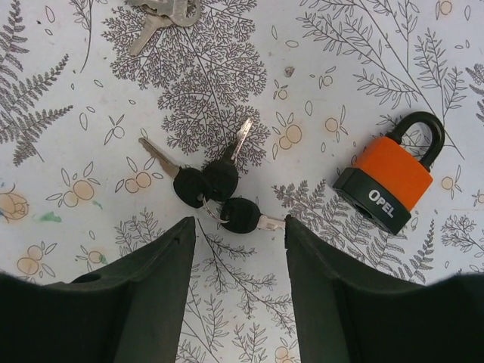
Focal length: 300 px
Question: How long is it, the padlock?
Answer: It's about 72 mm long.

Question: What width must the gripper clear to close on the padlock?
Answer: About 42 mm, judging by the image.

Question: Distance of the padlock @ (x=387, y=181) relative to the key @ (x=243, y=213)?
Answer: approx 85 mm

